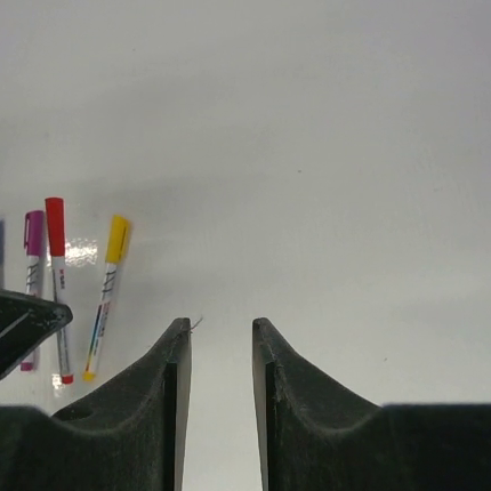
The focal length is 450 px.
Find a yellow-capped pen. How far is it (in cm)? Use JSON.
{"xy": [119, 239], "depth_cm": 38.1}
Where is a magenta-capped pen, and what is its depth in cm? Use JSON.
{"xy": [35, 217], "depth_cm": 39.6}
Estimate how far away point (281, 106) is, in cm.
37.9
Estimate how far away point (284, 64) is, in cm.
38.4
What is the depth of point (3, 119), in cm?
42.6
